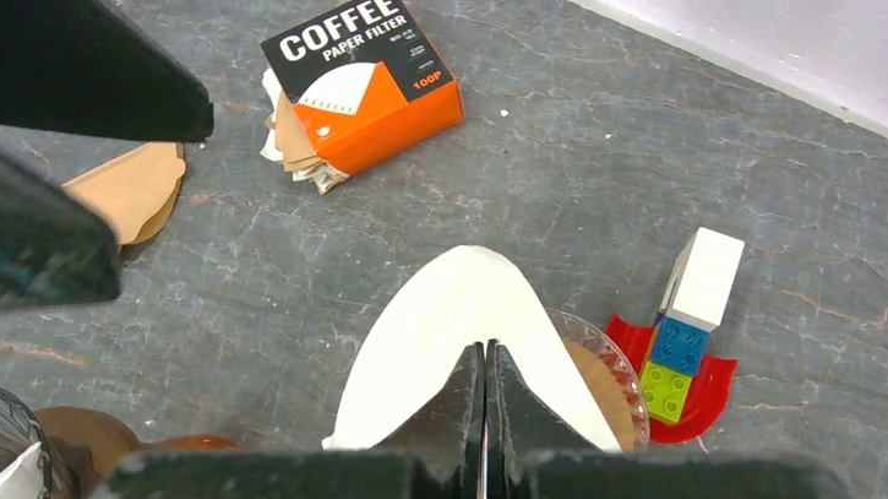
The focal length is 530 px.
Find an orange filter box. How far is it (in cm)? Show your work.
Location: (363, 74)
Opposite edges: (296, 114), (433, 47)
Size in pixels = √((433 − 296)² + (114 − 47)²) = 153 px
Actual size ≈ 12.8 cm
Distance from the camera = focal length × actual size / size in pixels = 530 × 12.8 / 153 = 44.3 cm
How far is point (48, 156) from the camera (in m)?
0.505
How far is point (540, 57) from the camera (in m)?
0.512
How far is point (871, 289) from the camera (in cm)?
42.3
